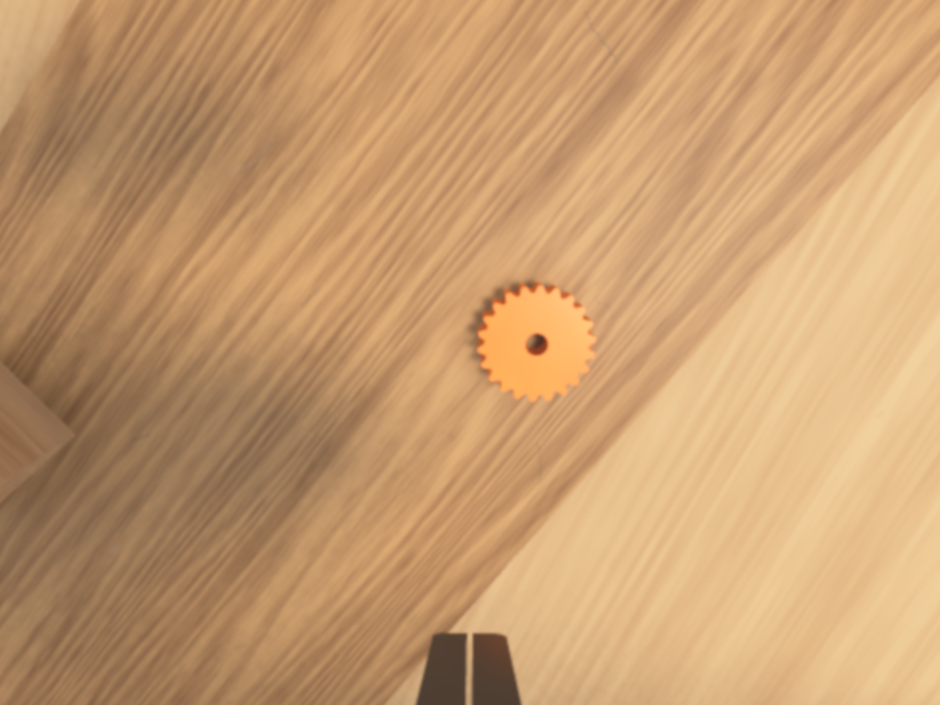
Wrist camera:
- Gripper needs to face the gear. What's the shift across and up/down? Answer in a sentence.
- Getting the TCP in line with the gear takes 2.1 cm right and 1.9 cm up.
- Work out how much the end effector should move sideways and vertically to point at point (655, 318). Answer in a sentence.
- Centering the claw on point (655, 318) means moving it 6.0 cm right and 3.1 cm up.
- Q: in the end effector's frame, how should the end effector translate to align with point (224, 132)? Answer in a sentence.
- The lateral and vertical move bringing the gripper in line with point (224, 132) is 7.7 cm left and 8.9 cm up.
- What left-right shift would put the TCP in line with point (721, 462)? Answer in a sentence.
- Measured sideways from the fingers, the position of point (721, 462) is 8.6 cm right.
- Given the gripper's current pointing direction, how far ahead of the fingertips is the gear? Answer in a sentence.
- Counting only the direction the gripper points, the gear is ahead of the jaw tips by 11.4 cm.
